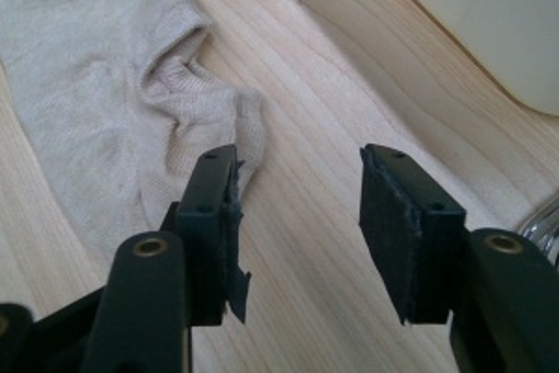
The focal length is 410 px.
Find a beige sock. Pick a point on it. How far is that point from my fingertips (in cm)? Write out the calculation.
Where the fingertips would meet: pixel (297, 172), depth ≈ 11.2 cm
Beige sock: pixel (97, 23), depth ≈ 18.0 cm
Ahead = object depth - fingertip depth = 18.0 - 11.2 = 6.8 cm
Right of the fingertips ≈ -8.4 cm
Down from the fingertips ≈ -6.2 cm
Total distance = sqrt(ahead^2 + right^2 + down^2) = sqrt(6.8^2 + (-8.4)^2 + (-6.2)^2) = 12.5 cm
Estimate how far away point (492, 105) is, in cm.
15.9
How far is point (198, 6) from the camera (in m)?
0.18
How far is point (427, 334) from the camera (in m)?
0.13
